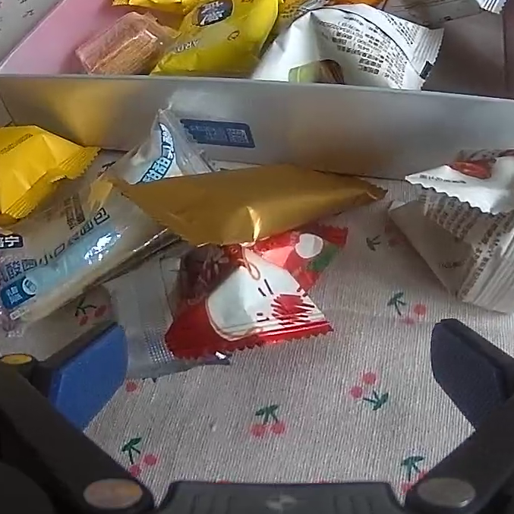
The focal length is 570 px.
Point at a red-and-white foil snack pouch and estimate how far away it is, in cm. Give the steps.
Position in the image: (238, 296)
Edge pixels: (247, 244), (267, 343)
Size in pixels = √((267 - 247)² + (343 - 244)²) = 101 px
Actual size ≈ 3.0 cm
Depth = focal length × actual size / size in pixels = 570 × 3.0 / 101 = 16.9 cm
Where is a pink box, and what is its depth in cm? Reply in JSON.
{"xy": [474, 104], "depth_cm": 18.8}
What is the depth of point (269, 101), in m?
0.215
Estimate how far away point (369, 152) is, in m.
0.221
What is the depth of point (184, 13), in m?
0.328
